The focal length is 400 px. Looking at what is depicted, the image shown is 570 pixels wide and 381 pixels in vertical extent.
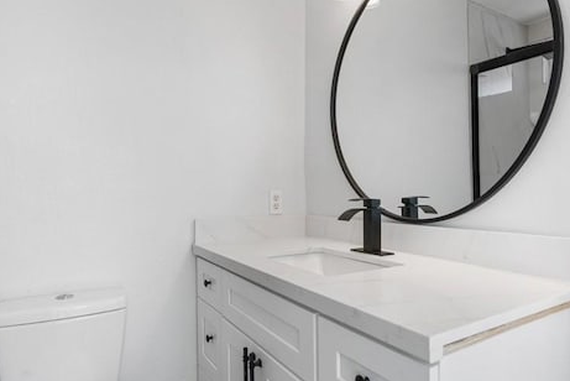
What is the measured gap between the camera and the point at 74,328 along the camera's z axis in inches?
49.5

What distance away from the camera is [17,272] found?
1337 millimetres

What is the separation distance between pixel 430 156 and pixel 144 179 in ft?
3.42

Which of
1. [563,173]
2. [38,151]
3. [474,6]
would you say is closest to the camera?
[563,173]

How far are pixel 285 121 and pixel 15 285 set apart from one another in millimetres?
1204

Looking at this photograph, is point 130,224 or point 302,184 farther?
point 302,184

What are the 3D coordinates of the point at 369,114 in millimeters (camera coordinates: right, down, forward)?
(333, -298, 1549)

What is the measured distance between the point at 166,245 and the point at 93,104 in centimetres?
58

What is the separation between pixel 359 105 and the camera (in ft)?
5.24

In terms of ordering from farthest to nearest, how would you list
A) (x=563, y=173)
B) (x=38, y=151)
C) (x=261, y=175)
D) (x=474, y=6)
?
(x=261, y=175) > (x=38, y=151) > (x=474, y=6) > (x=563, y=173)

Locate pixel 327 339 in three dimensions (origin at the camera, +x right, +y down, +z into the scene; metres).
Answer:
(0.09, 0.31, 0.82)

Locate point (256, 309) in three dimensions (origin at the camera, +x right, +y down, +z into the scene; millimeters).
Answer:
(-79, 342, 1126)

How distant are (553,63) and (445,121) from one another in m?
0.33

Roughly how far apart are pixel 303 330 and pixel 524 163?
71cm

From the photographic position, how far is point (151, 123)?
1.54 meters

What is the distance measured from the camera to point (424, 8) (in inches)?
52.0

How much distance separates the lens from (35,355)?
1209 mm

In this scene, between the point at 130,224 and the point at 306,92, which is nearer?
the point at 130,224

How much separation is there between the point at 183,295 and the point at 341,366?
0.97 meters

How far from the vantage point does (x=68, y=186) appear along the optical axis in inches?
55.5

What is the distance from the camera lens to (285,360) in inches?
38.3

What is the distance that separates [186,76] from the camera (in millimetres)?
1618
